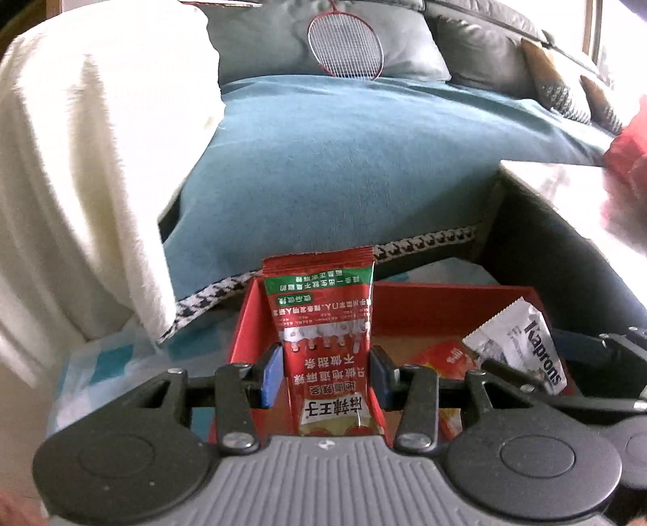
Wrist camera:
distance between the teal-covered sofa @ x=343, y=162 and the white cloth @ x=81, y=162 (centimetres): 23.4
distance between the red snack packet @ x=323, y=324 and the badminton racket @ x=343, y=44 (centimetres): 81.9
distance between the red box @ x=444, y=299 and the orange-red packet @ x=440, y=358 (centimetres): 5.9
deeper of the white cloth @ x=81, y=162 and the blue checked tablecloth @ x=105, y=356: blue checked tablecloth
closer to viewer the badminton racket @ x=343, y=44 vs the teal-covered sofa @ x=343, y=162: teal-covered sofa
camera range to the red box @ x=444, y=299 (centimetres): 28.0
